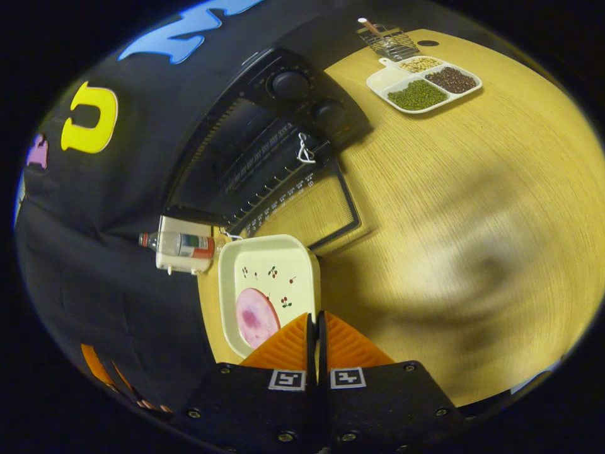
Relative to the camera, the point at (388,178) sits at a depth of 0.216 m.
The point at (474,217) sits 0.139 m from the camera.
From the lens, the point at (167,133) is about 0.443 m away.
The camera sees the point at (316,207) at a depth of 0.282 m.
